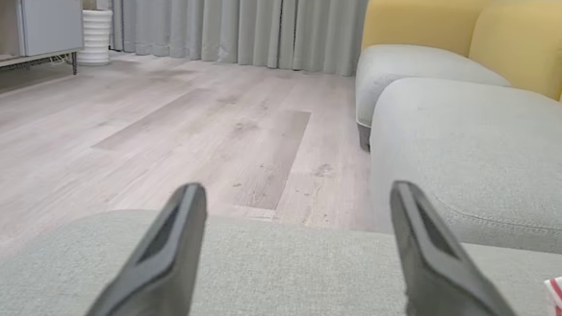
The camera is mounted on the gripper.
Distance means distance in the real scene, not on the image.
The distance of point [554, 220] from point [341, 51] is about 10.4 feet.
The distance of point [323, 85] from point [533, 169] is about 8.2 feet.
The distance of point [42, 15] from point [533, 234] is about 8.4 feet.
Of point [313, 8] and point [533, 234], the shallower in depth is point [533, 234].
